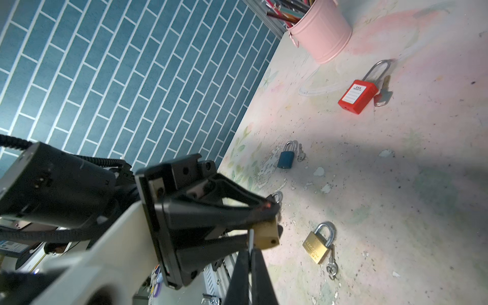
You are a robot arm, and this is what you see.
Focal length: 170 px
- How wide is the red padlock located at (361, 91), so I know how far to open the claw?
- 1.2 inches.
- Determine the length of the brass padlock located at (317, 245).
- 2.2 inches.
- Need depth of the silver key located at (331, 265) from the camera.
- 9.3 inches.
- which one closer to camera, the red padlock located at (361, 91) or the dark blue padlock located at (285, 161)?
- The red padlock.
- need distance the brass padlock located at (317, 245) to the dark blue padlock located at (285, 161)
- 6.7 inches.
